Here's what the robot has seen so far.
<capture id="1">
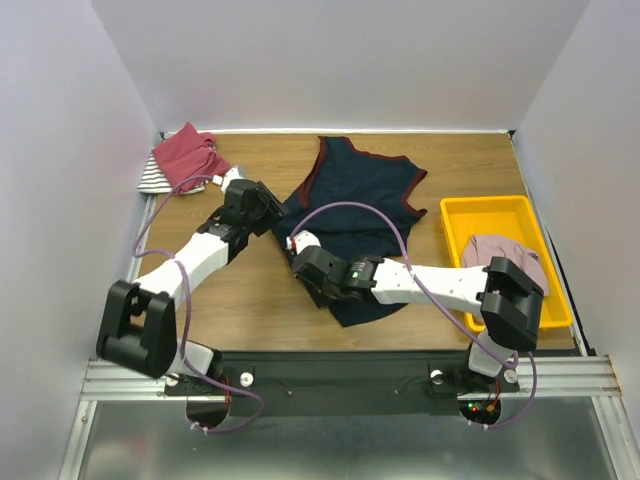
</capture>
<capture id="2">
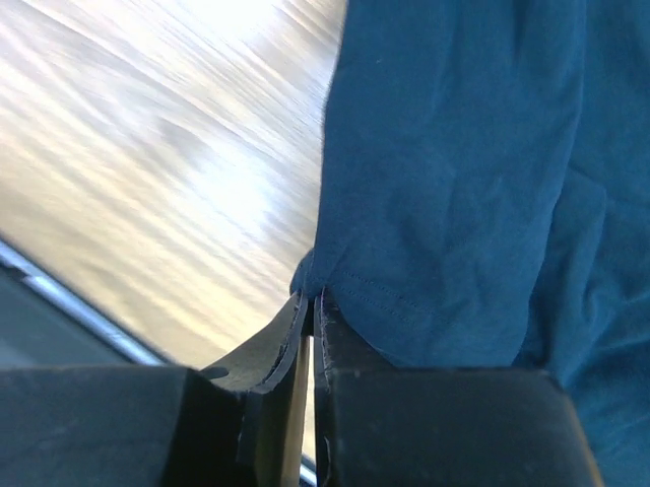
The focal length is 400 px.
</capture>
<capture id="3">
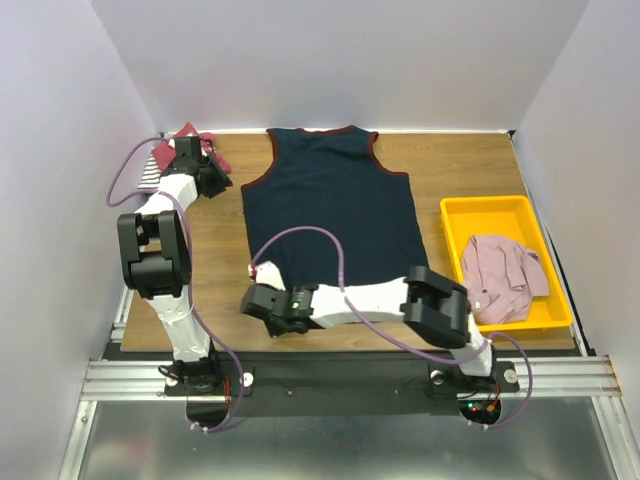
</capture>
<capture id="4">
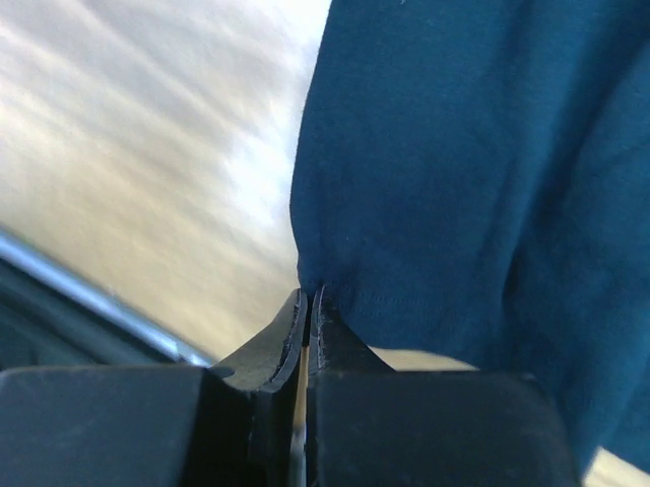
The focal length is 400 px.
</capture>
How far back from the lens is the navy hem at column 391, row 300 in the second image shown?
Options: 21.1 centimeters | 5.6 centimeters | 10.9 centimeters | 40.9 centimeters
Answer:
21.1 centimeters
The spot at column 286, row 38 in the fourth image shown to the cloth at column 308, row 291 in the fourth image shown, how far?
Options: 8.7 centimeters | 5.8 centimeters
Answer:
8.7 centimeters
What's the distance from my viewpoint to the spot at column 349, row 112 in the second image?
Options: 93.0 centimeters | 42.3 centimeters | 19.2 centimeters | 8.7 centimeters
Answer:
19.2 centimeters
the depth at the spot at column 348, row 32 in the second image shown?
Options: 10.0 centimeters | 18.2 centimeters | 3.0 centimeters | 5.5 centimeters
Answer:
18.2 centimeters
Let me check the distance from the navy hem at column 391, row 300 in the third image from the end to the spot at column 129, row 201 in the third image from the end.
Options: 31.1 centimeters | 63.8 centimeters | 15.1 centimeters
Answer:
15.1 centimeters
